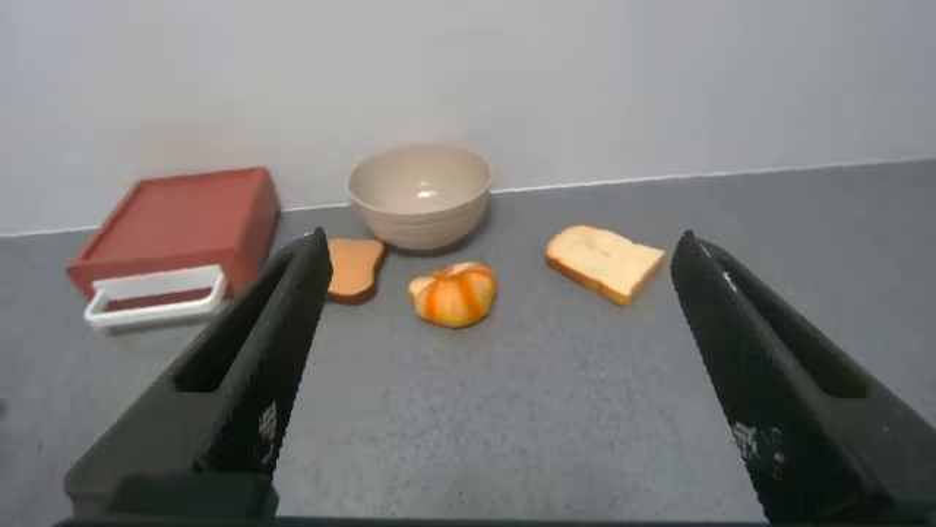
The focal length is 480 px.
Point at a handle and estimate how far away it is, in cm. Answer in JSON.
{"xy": [180, 280], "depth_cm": 57.2}
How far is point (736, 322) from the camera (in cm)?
9.6
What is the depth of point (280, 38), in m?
0.623
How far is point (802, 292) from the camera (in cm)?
57.5
